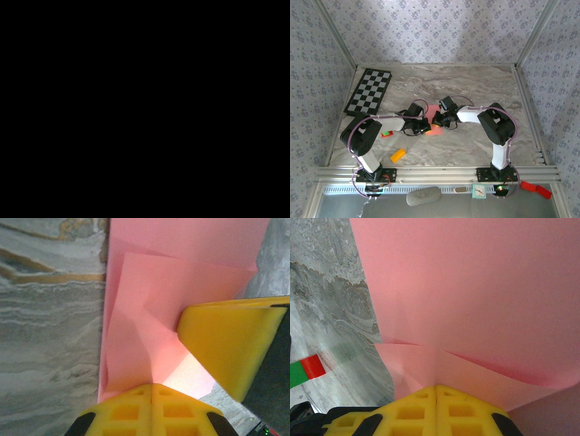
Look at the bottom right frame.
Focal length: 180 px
The depth at the red-and-green block at (305, 370) is 252 millimetres.
The depth at the spot at (493, 406) is 68 millimetres.
The depth at the spot at (343, 371) is 197 millimetres.
The depth at the spot at (472, 385) is 76 millimetres.
The depth at the spot at (375, 403) is 165 millimetres.
The depth at the spot at (497, 379) is 66 millimetres.
Along the camera's viewing axis, the spot at (451, 313) is 70 millimetres out.
